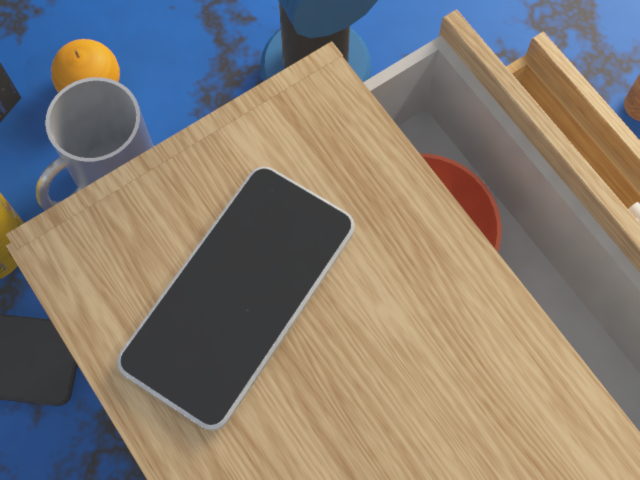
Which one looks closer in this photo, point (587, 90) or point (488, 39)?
point (587, 90)

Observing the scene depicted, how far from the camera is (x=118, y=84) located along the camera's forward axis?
786 mm

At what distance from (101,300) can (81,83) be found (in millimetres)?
283

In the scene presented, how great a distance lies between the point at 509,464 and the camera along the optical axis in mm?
532

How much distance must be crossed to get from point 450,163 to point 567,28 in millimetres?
327

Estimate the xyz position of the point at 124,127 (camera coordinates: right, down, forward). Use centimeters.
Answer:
(-17.5, -10.1, 86.4)

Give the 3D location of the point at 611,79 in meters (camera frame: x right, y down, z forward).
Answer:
(0.276, -0.152, 0.912)

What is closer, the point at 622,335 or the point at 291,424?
the point at 291,424

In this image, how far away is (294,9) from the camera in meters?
0.711

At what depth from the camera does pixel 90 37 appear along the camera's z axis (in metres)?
0.928

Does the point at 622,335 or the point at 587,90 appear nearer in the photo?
the point at 622,335

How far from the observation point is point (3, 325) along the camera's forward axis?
2.691ft

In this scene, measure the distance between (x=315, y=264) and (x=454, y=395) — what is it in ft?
0.359

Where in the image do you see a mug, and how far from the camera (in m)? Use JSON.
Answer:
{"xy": [92, 133], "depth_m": 0.862}

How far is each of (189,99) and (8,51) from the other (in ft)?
0.601

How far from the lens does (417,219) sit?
22.95 inches

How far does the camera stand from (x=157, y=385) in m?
0.540

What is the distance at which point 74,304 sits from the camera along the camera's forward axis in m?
0.565
